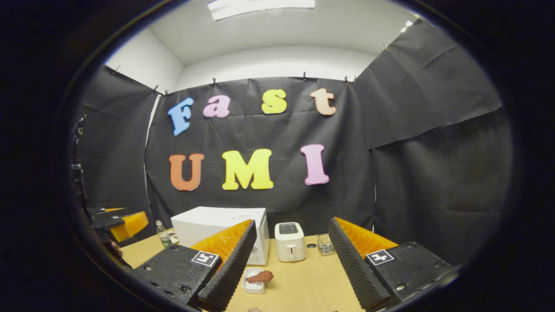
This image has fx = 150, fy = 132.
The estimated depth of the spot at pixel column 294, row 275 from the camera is 16.1 inches.
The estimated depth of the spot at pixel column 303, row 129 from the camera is 41.9 inches.
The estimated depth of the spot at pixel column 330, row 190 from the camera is 38.0 inches.
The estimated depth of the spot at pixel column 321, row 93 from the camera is 44.9 inches.
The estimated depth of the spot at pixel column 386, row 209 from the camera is 29.0 inches.
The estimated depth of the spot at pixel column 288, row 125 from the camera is 43.5 inches.
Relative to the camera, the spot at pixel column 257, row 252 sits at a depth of 18.9 inches.
